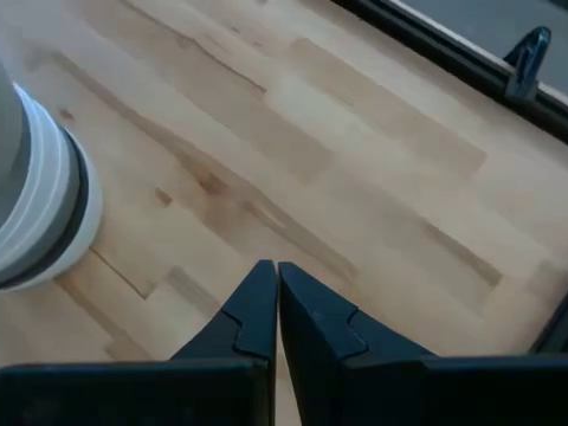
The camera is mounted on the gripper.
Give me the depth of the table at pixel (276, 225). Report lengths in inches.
Estimated at 14.3in.
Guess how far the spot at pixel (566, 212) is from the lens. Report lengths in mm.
About 367mm from the camera.
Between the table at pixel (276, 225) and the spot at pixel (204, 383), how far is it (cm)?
Somewhere around 32.9cm.
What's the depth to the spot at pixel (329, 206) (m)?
I'd estimate 0.367m.
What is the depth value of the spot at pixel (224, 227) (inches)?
Maybe 14.2in.
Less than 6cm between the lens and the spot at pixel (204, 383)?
Yes.
